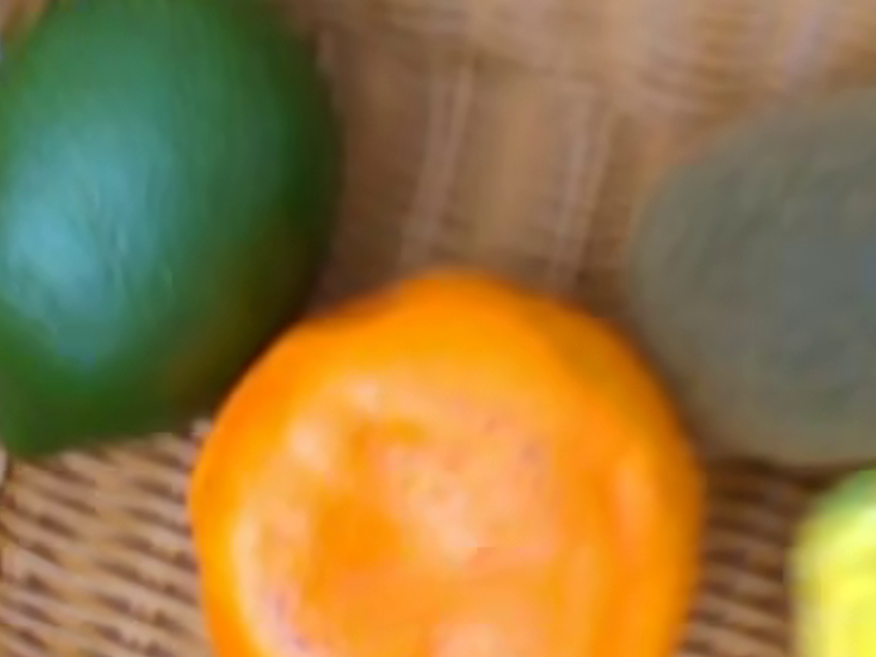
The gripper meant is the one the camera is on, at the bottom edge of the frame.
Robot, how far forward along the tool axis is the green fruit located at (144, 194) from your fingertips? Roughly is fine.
11 cm
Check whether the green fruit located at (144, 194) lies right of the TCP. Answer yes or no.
No
